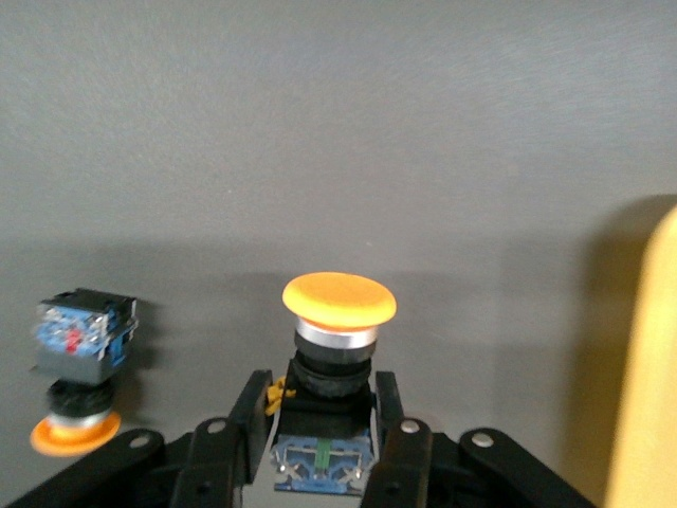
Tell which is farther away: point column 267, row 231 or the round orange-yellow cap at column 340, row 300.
point column 267, row 231

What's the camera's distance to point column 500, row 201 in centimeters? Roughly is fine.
about 21 cm

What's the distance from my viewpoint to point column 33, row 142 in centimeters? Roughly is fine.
about 21 cm

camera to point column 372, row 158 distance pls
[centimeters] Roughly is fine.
about 21 cm

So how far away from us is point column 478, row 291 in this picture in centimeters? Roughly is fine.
about 22 cm

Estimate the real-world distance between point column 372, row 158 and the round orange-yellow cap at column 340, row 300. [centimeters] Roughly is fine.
about 10 cm

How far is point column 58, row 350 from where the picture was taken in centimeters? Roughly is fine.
about 20 cm

